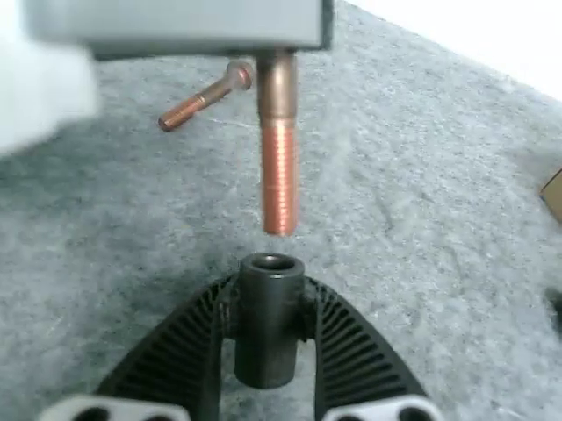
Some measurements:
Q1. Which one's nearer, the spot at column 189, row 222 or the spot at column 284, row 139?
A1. The spot at column 284, row 139 is closest.

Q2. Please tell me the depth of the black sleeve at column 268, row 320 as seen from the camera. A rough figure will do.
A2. That's 10 cm.

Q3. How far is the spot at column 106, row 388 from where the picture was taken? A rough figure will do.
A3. It's 8 cm away.

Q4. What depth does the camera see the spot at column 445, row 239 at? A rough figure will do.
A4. Around 21 cm.

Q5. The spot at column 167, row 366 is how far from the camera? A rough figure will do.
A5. Its depth is about 8 cm.

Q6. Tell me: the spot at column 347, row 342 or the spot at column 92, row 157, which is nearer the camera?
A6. The spot at column 347, row 342 is closest.

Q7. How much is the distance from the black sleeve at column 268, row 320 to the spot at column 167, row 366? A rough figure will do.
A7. About 3 cm, straight-line.

